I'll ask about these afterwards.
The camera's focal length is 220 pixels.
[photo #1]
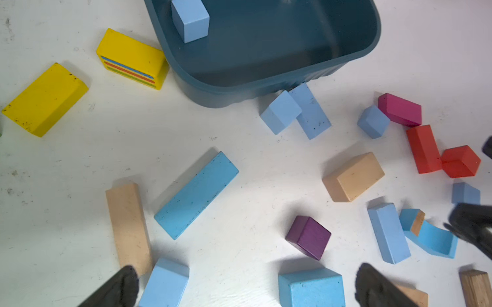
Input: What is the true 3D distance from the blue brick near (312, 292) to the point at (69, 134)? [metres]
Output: 0.269
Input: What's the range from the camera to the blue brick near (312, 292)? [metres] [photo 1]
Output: 0.211
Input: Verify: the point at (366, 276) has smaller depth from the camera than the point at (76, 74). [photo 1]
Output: yes
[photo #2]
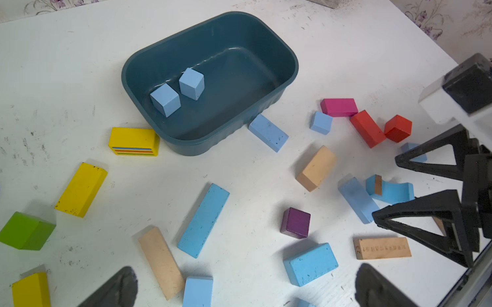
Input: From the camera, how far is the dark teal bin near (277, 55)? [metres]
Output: 0.381
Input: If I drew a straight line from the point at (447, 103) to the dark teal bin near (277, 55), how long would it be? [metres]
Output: 0.258
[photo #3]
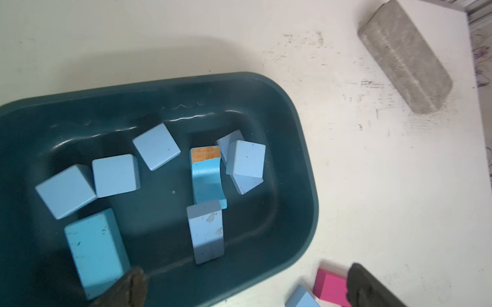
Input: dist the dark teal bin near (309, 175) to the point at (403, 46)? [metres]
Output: 0.252
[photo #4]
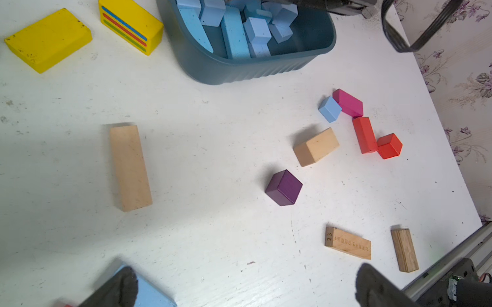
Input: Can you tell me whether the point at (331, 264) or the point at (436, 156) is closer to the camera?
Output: point at (331, 264)
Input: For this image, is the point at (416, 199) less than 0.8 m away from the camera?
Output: yes
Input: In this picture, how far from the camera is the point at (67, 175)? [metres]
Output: 0.198
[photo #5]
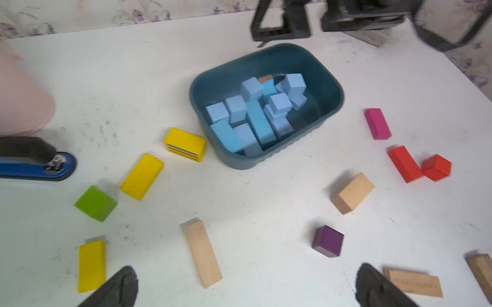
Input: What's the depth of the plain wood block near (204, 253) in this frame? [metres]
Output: 0.289
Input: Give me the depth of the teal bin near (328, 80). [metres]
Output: 0.398
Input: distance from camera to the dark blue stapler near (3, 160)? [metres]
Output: 0.279
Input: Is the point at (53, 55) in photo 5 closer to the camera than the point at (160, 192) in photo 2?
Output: no
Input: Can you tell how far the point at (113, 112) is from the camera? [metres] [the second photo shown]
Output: 0.344
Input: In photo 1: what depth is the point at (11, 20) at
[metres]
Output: 0.218
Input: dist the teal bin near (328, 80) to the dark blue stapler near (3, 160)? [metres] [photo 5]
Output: 0.487
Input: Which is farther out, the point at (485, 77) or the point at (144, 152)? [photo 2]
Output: point at (144, 152)
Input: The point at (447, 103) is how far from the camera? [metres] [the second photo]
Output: 0.183
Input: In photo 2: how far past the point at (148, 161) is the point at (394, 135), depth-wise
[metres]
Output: 0.064
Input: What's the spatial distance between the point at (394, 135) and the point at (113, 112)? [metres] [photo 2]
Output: 0.466
